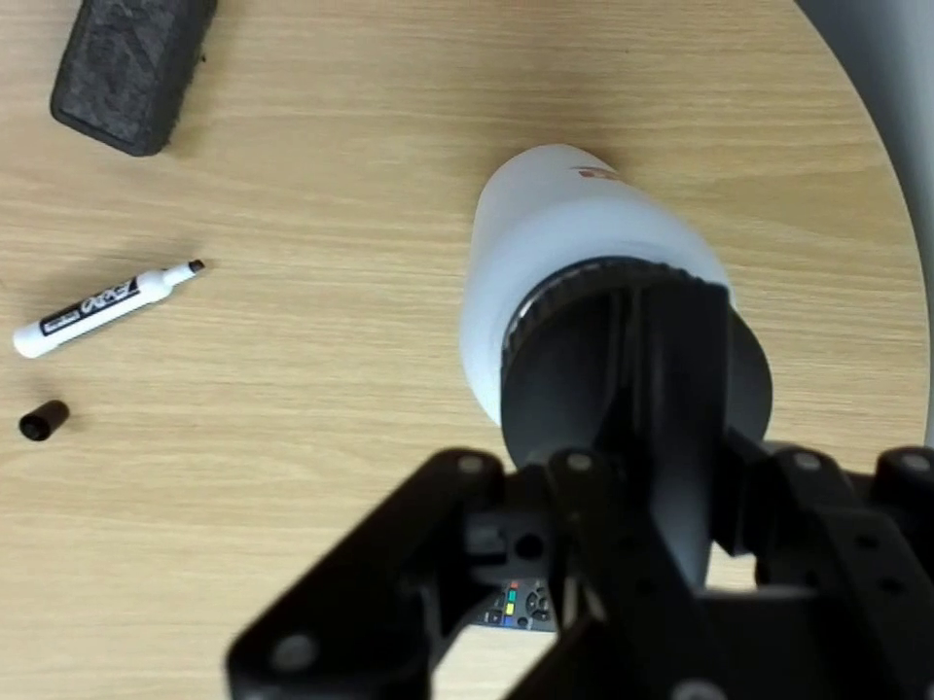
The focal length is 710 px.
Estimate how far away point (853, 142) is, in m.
0.407
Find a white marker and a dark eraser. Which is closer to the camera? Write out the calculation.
White marker: at (109, 304), depth ≈ 40.6 cm
Dark eraser: at (130, 78), depth ≈ 35.5 cm
Comparison: 35.5 < 40.6
Closer to the camera: dark eraser
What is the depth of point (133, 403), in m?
0.446
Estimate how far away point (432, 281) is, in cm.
42.6
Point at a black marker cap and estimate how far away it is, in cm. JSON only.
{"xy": [45, 421], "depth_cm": 42.3}
